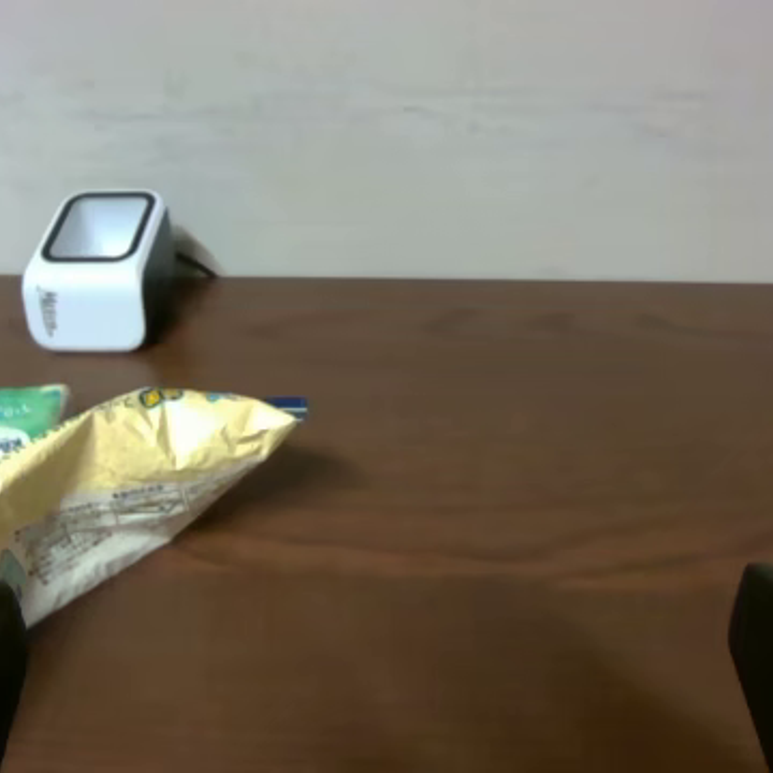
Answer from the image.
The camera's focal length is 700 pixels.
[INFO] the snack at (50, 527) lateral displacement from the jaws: 0.128 m left
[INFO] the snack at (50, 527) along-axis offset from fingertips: 0.160 m
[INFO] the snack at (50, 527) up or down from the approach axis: down
